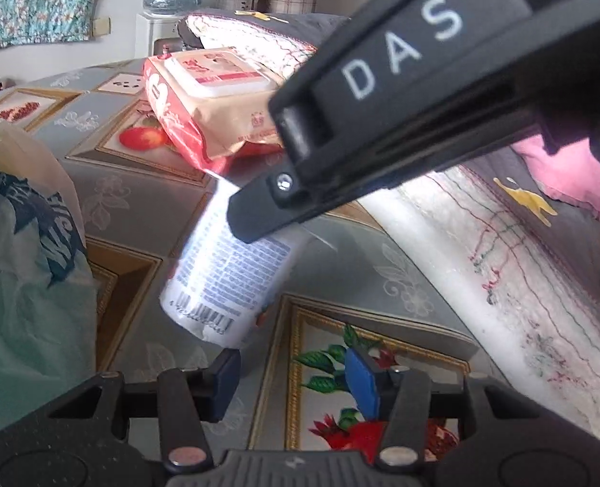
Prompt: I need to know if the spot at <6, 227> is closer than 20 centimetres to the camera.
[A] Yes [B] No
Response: [A] Yes

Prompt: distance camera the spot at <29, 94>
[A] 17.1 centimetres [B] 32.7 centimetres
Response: [B] 32.7 centimetres

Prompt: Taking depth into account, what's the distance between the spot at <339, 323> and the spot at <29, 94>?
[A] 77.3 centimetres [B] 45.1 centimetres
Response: [B] 45.1 centimetres

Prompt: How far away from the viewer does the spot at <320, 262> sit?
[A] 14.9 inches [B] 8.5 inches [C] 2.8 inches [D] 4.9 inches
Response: [B] 8.5 inches

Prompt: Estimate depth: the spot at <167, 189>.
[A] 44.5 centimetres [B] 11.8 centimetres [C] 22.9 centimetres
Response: [C] 22.9 centimetres

